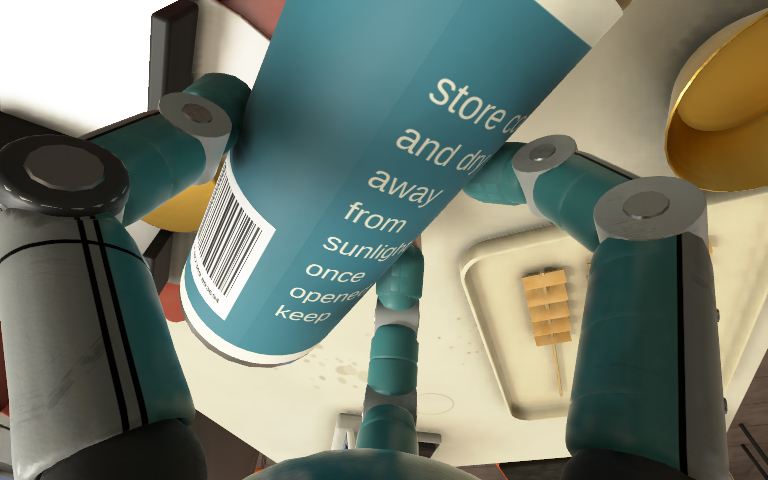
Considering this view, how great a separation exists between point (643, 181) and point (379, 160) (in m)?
0.053

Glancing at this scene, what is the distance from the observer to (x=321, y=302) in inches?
4.91

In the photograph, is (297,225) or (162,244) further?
(162,244)

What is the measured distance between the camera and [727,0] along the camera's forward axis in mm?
231

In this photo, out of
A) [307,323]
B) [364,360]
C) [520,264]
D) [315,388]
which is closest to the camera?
[307,323]

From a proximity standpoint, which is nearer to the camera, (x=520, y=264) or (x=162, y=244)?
(x=162, y=244)

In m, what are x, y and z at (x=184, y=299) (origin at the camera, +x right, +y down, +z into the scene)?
(-0.075, 0.022, 0.146)

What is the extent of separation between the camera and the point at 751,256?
361 mm

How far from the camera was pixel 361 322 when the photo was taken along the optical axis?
0.460m

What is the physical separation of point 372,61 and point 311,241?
0.159ft

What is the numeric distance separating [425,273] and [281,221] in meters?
0.307

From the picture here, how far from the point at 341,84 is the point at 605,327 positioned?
0.065m

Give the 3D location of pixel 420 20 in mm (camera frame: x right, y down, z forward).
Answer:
(6, -39, 68)

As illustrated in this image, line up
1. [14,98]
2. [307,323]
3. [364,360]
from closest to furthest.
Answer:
1. [307,323]
2. [14,98]
3. [364,360]

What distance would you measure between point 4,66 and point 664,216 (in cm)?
29.1

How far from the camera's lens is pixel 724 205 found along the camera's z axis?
12.76 inches

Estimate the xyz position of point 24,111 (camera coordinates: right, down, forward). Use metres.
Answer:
(-0.200, -0.071, 0.217)

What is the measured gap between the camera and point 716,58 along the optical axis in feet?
0.812

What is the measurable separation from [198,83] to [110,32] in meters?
0.132

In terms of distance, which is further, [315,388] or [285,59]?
[315,388]

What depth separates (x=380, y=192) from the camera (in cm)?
9.3

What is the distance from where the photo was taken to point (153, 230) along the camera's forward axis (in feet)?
0.898

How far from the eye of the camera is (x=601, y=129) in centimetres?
28.8
